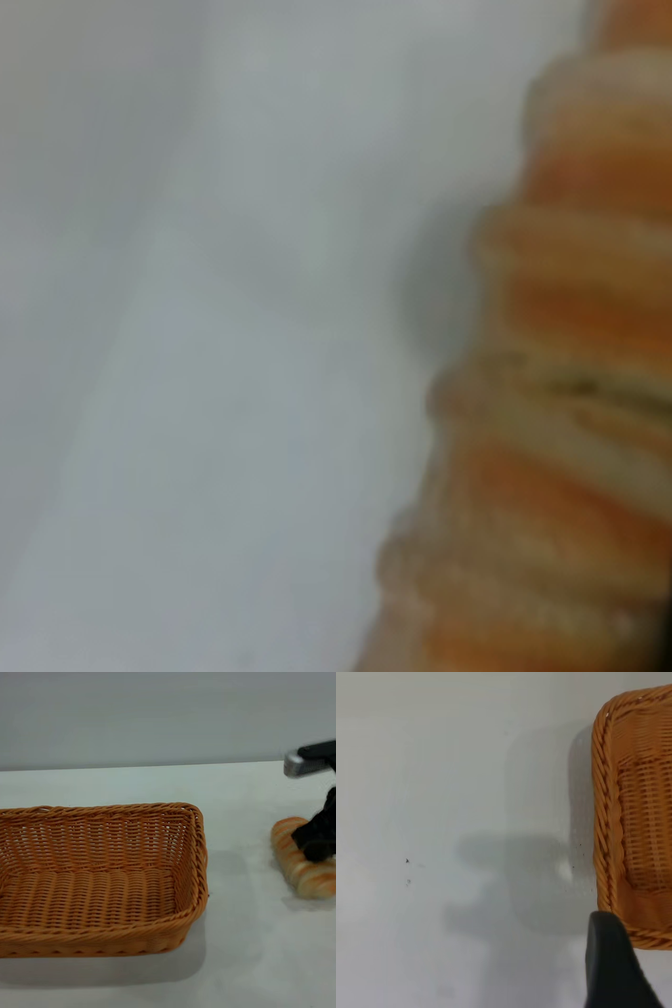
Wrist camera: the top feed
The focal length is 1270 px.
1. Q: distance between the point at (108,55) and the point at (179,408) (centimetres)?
4.9
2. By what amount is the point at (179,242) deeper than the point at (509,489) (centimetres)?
5.3
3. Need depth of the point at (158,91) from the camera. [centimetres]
17.1
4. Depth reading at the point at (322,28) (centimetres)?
16.9
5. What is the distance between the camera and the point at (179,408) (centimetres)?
17.2
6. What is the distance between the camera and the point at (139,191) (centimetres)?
17.1
